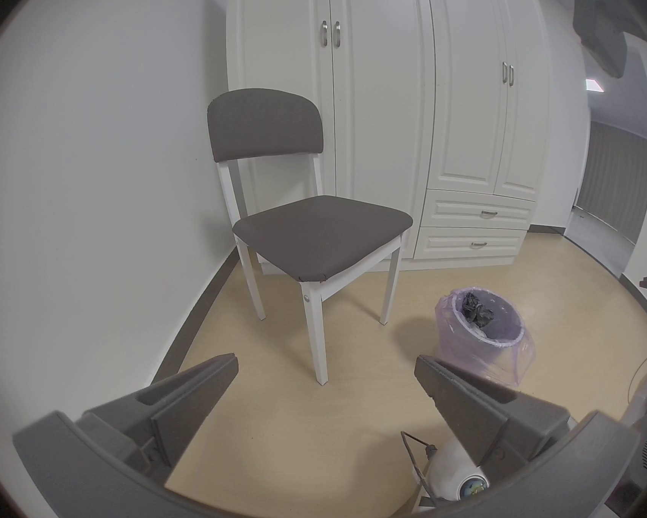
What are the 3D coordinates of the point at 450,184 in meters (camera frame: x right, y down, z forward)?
(0.572, -0.335, 0.756)

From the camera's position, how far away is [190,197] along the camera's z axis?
2.363ft

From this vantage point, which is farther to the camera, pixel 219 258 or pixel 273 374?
pixel 219 258

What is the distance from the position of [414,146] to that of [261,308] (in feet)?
2.940

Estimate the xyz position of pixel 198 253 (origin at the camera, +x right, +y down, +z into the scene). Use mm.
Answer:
(-550, -24, 778)

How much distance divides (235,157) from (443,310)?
2.321ft

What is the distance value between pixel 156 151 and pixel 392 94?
34.25 inches

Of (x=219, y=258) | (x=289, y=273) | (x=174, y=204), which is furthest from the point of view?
(x=219, y=258)

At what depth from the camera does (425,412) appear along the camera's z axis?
1.409 feet

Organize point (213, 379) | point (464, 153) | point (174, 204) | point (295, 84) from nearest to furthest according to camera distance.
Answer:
point (213, 379) < point (295, 84) < point (174, 204) < point (464, 153)

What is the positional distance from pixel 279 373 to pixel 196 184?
84.0 centimetres

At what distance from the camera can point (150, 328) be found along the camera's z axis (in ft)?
1.563

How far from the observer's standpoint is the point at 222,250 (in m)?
0.995

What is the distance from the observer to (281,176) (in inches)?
29.68

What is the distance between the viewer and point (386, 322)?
71.9 cm

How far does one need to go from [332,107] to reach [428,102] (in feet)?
1.257

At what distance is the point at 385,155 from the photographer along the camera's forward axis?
2.326 feet

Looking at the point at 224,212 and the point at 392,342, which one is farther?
the point at 224,212

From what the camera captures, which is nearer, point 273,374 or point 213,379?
point 213,379

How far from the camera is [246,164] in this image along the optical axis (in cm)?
72.2

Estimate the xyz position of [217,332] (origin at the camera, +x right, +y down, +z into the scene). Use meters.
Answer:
(-0.431, 0.297, 0.713)

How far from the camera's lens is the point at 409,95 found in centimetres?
57.5

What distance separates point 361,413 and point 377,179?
0.827 meters
